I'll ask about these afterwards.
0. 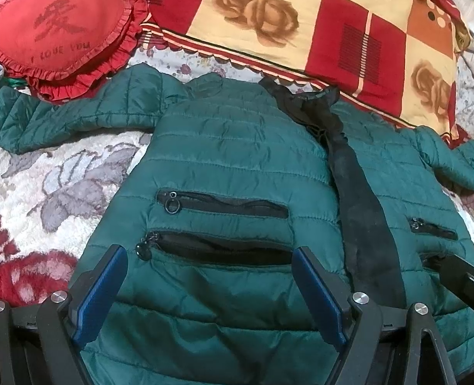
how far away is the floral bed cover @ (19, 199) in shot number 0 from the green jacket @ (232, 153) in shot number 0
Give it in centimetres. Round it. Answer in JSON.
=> {"result_cm": 27}
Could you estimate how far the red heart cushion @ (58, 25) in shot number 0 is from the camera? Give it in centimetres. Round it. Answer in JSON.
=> {"result_cm": 30}
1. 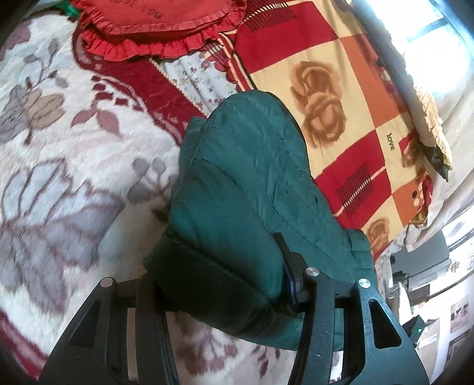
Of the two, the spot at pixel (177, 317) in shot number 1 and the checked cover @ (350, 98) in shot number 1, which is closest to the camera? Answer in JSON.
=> {"result": "spot at pixel (177, 317) in shot number 1"}
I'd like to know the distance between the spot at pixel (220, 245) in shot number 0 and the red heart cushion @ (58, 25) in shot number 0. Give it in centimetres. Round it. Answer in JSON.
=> {"result_cm": 55}
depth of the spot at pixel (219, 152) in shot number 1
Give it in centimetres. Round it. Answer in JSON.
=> {"result_cm": 12}
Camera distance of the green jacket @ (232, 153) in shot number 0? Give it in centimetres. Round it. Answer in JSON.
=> {"result_cm": 25}
